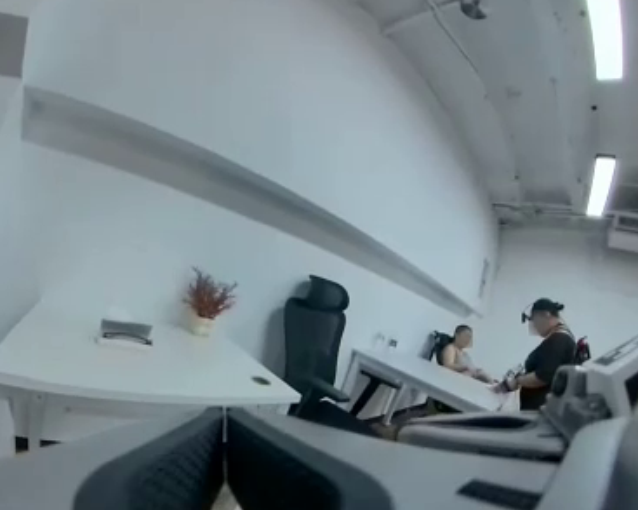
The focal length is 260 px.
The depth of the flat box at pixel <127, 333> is 23 inches.
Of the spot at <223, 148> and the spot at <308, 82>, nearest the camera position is the spot at <223, 148>.
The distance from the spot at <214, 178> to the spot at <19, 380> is 41 inches.
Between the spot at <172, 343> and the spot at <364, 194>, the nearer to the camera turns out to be the spot at <172, 343>.
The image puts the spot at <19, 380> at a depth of 9 inches.
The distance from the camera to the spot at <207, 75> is 35 inches.
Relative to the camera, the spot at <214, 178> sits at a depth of 43 inches.
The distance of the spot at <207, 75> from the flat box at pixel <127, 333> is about 40 inches.
